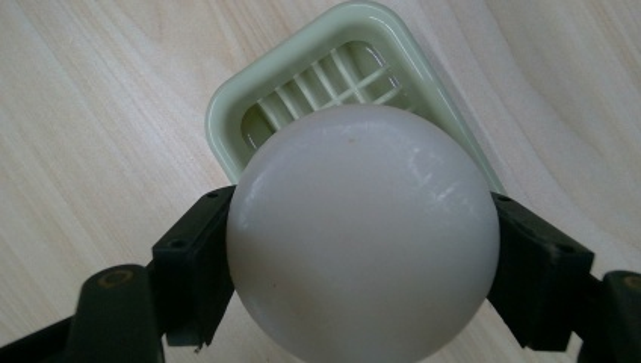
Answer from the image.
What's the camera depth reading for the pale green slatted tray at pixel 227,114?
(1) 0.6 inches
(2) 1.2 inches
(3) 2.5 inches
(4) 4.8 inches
4
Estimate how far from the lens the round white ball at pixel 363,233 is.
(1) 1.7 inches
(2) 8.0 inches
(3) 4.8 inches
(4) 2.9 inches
4
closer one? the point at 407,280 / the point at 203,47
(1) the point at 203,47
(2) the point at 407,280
2
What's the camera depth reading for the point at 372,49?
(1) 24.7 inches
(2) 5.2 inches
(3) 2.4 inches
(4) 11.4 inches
2
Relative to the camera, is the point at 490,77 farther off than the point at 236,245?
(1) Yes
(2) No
1
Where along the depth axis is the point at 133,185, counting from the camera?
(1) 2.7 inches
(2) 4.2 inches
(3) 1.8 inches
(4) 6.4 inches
4
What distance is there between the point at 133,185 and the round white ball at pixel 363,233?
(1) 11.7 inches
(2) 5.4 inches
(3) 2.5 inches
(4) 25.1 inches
2
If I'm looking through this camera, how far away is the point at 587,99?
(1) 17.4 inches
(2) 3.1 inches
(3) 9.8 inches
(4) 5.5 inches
4
